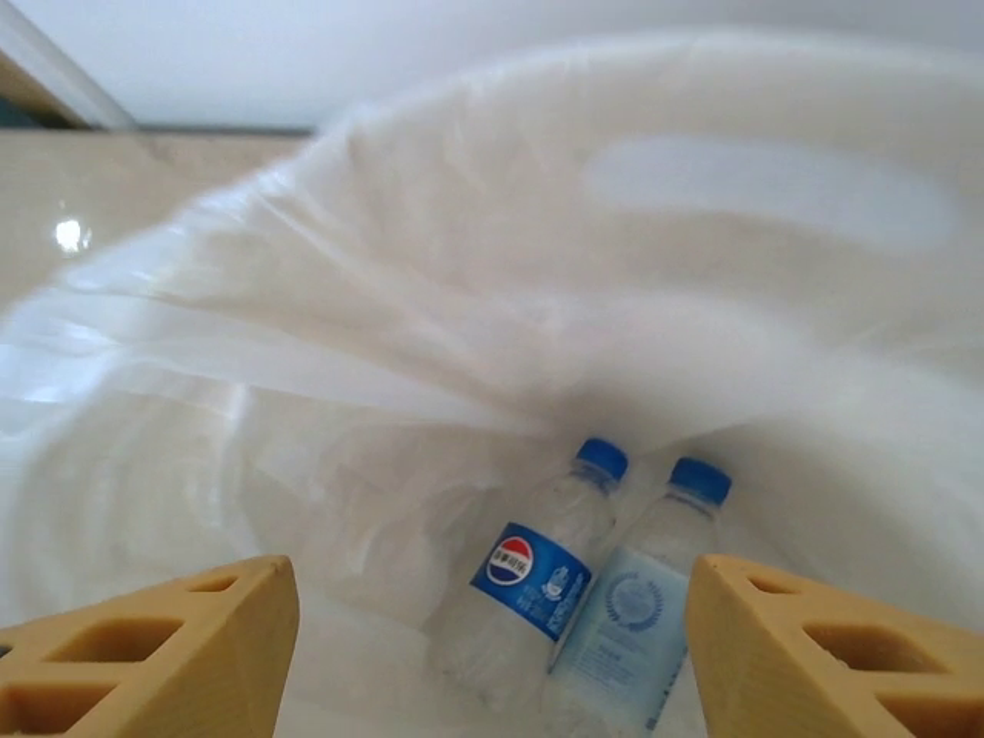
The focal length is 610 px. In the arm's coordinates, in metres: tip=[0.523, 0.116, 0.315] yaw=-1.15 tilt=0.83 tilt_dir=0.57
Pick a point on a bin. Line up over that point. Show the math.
Bin: at (462, 277)
Spot straight below the gripper: (569, 584)
Error right in the image ≈ -0.021 m
Error up in the image ≈ 0.088 m
Image right, in the arm's axes = (cos(yaw), sin(yaw)) = (cos(-1.15), sin(-1.15)) = (0.408, -0.913)
Image up, in the arm's axes = (-sin(yaw), cos(yaw)) = (0.913, 0.408)
Move = error right × image right + error up × image up = -0.021 × (0.408, -0.913) + 0.088 × (0.913, 0.408) = (0.072, 0.055) m
Goal = tip + move = (0.523, 0.116) + (0.072, 0.055) = (0.595, 0.171) m
Distance to move = √(0.072² + 0.055²) = 0.091 m
Lined up before the move (within 0.02 m)? 0.091 ≥ 0.02, so no
